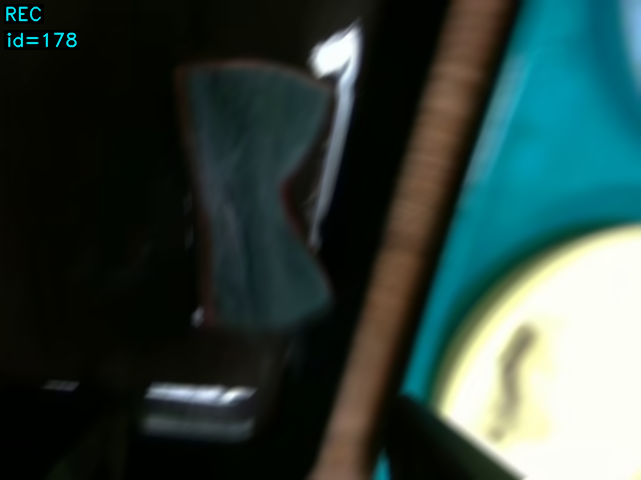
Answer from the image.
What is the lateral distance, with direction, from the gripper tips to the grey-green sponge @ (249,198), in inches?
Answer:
left by 0.1in
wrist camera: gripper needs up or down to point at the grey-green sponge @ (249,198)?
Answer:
up
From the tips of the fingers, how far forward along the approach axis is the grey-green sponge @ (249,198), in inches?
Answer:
3.7in
